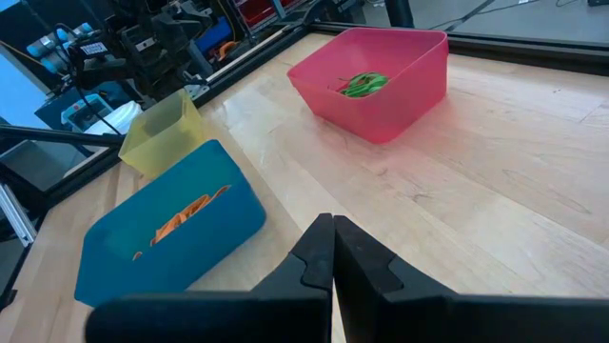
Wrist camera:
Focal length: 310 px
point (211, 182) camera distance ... 38.8 centimetres.
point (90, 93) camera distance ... 226.3 centimetres.
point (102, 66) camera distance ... 67.8 centimetres.
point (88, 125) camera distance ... 233.2 centimetres.
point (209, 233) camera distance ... 28.3 centimetres.
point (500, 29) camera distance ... 196.1 centimetres.
